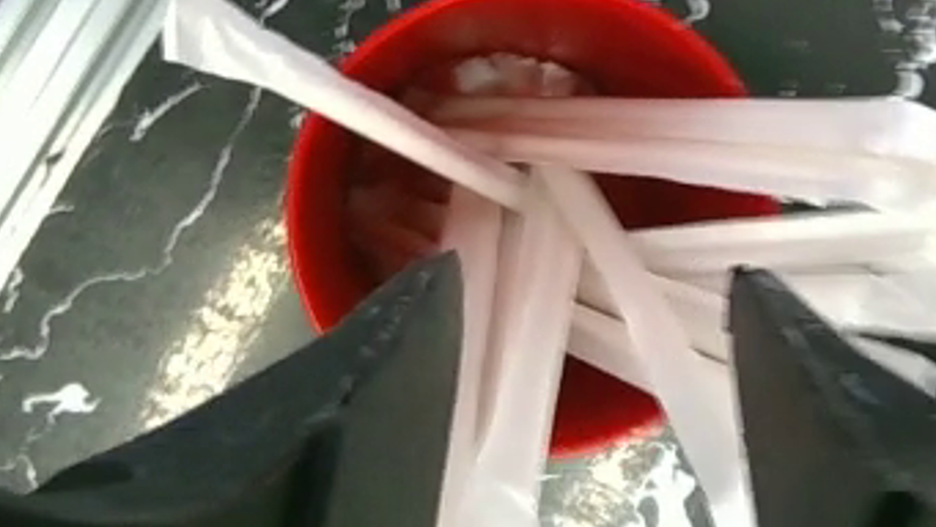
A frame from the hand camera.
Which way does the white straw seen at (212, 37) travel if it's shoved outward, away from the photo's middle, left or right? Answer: Left
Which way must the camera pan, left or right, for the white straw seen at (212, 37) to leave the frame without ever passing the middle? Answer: Right
